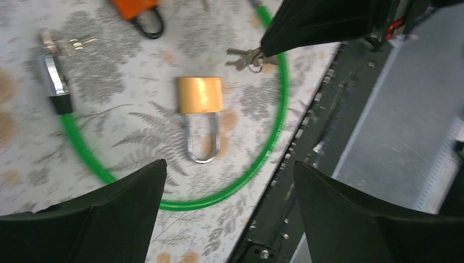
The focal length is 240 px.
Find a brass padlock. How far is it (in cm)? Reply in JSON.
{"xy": [198, 90], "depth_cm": 29.1}
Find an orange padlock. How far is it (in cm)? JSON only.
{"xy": [139, 12], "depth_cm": 25.0}
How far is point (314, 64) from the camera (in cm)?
38.6
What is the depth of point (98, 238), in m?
0.07
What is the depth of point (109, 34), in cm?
25.5
